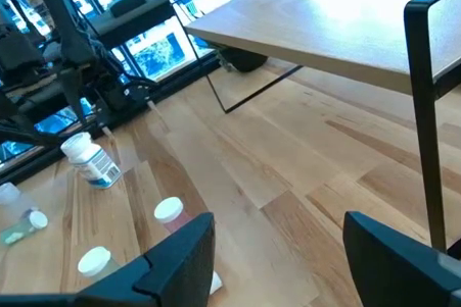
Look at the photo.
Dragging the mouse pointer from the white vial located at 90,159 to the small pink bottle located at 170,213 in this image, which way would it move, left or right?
right
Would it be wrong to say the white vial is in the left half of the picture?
no
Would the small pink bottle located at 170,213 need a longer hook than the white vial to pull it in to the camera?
no
